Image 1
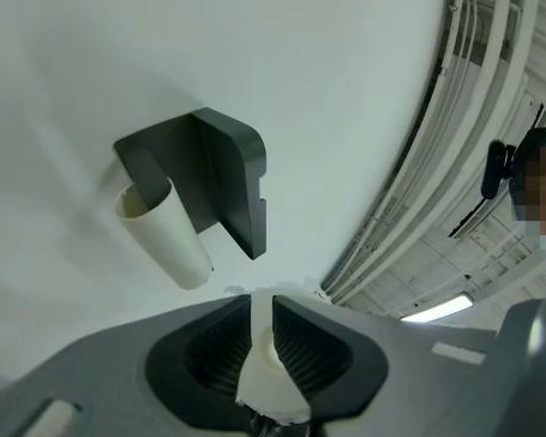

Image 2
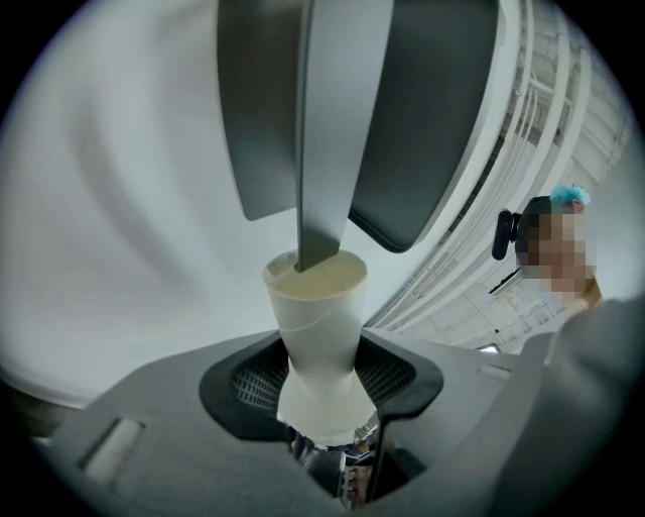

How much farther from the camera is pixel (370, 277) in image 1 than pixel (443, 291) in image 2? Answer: 31.8 inches.
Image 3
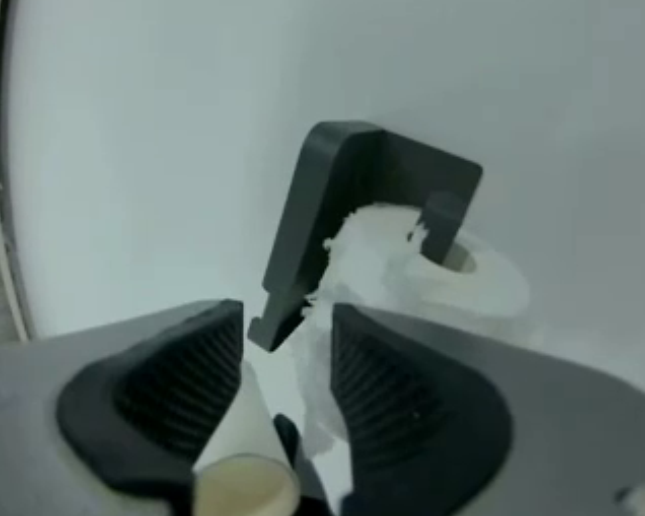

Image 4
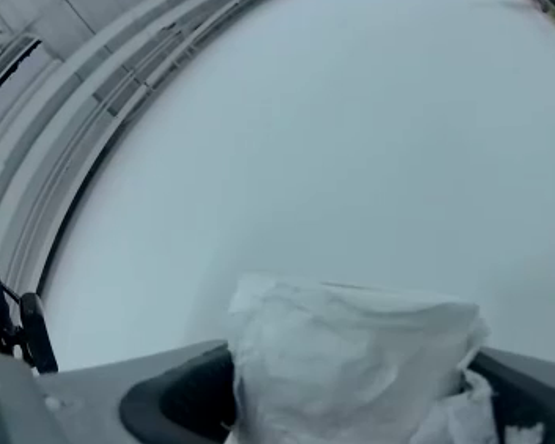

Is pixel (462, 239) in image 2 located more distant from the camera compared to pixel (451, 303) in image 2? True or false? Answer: False.
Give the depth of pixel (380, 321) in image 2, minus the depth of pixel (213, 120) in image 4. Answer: 96.7 inches.
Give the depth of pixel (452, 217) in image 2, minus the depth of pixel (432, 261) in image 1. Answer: -32.7 inches.
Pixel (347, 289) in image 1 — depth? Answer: About 129.2 inches.
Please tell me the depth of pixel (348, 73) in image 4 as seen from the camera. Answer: About 18.3 inches.
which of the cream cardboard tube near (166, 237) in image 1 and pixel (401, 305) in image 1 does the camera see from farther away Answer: Pixel (401, 305) in image 1.
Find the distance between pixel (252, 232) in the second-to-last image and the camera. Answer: About 12.8 inches.
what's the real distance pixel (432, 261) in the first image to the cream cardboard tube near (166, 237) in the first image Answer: About 114.9 inches.
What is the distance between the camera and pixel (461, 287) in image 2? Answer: About 55.2 inches.
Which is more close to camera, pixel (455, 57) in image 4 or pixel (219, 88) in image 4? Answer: Pixel (455, 57) in image 4.
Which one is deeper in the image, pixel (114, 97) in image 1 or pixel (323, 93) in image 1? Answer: Pixel (323, 93) in image 1.
